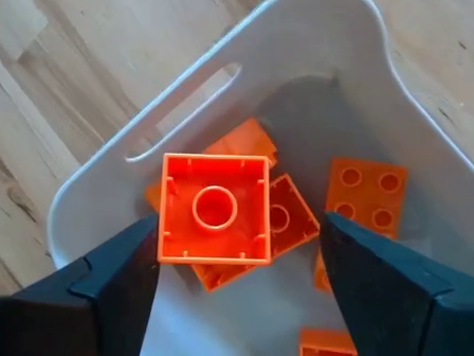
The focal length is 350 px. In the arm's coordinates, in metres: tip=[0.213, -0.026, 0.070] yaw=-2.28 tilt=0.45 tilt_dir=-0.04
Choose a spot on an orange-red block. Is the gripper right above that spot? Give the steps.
Orange-red block: pixel (293, 224)
Where the gripper would land: (246, 227)
Gap right in the image ≈ 0.011 m
Gap up in the image ≈ -0.008 m
Image right, in the arm's axes = (cos(yaw), sin(yaw)) = (cos(-2.28), sin(-2.28)) = (-0.651, -0.759)
Image up, in the arm's axes = (-sin(yaw), cos(yaw)) = (0.759, -0.651)
Move = gap right × image right + gap up × image up = 0.011 × (-0.651, -0.759) + (-0.008) × (0.759, -0.651) = (-0.013, -0.003) m
Goal = tip + move = (0.213, -0.026) + (-0.013, -0.003) = (0.200, -0.029) m
Distance to move = √((-0.013)² + (-0.003)²) = 0.013 m
Lined up (within 0.02 m)? 0.013 < 0.02, so yes
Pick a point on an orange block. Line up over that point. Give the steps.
Orange block: pixel (213, 224)
Where the gripper would land: (246, 227)
Gap right in the image ≈ -0.009 m
Gap up in the image ≈ 0.001 m
Image right, in the arm's axes = (cos(yaw), sin(yaw)) = (cos(-2.28), sin(-2.28)) = (-0.651, -0.759)
Image up, in the arm's axes = (-sin(yaw), cos(yaw)) = (0.759, -0.651)
Move = gap right × image right + gap up × image up = -0.009 × (-0.651, -0.759) + 0.001 × (0.759, -0.651) = (0.007, 0.006) m
Goal = tip + move = (0.213, -0.026) + (0.007, 0.006) = (0.220, -0.020) m
Distance to move = √(0.007² + 0.006²) = 0.009 m
Lined up before moving (within 0.02 m)? 0.009 < 0.02, so yes
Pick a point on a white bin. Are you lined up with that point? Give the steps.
White bin: pixel (316, 84)
Where the gripper would land: (246, 227)
Gap right in the image ≈ 0.021 m
Gap up in the image ≈ 0.062 m
Image right, in the arm's axes = (cos(yaw), sin(yaw)) = (cos(-2.28), sin(-2.28)) = (-0.651, -0.759)
Image up, in the arm's axes = (-sin(yaw), cos(yaw)) = (0.759, -0.651)
Move = gap right × image right + gap up × image up = 0.021 × (-0.651, -0.759) + 0.062 × (0.759, -0.651) = (0.033, -0.056) m
Goal = tip + move = (0.213, -0.026) + (0.033, -0.056) = (0.246, -0.082) m
Distance to move = √(0.033² + (-0.056)²) = 0.065 m
Lined up (within 0.02 m)? 0.065 ≥ 0.02, so no
